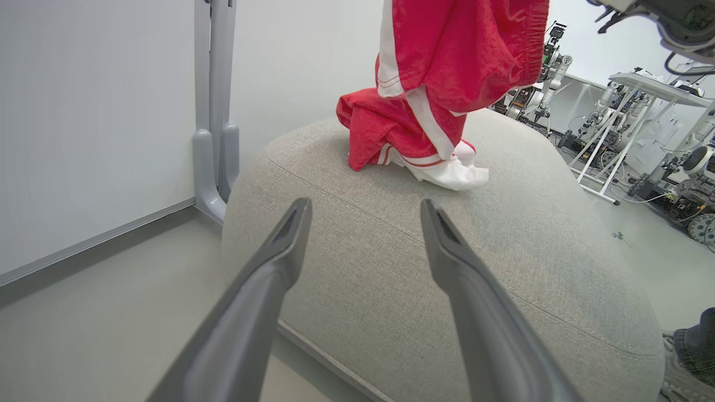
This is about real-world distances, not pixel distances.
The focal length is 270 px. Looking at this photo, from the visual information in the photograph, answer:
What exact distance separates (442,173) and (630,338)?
9.21 inches

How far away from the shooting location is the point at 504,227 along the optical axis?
0.30m

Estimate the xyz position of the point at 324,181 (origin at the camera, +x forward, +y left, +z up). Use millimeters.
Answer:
(322, 41, 11)

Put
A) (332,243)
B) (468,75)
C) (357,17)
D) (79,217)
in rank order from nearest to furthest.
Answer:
(468,75) < (332,243) < (79,217) < (357,17)

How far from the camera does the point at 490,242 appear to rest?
28.6 cm

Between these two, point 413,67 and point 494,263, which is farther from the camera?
point 494,263

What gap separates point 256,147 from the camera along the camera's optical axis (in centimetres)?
71.0

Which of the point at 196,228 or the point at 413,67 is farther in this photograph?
the point at 196,228

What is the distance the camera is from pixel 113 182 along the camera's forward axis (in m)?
0.44

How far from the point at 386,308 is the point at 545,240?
19.3cm

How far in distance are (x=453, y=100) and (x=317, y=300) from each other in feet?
0.86

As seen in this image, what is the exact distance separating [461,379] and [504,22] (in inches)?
13.14

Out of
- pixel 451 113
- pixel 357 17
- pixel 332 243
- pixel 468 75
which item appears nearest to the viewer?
pixel 468 75

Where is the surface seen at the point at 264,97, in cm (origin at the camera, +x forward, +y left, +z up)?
(65.6, 22.8, 22.4)

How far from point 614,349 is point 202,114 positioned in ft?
2.24

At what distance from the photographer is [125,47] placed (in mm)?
372

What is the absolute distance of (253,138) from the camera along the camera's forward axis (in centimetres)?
68.6

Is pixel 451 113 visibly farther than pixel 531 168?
No

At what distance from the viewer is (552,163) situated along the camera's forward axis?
57.6cm

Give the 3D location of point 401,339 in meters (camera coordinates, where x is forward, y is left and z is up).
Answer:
(0.289, -0.045, -0.159)

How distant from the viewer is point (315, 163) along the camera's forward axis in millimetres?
339

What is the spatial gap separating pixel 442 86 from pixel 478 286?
0.21m

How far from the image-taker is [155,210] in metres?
0.53
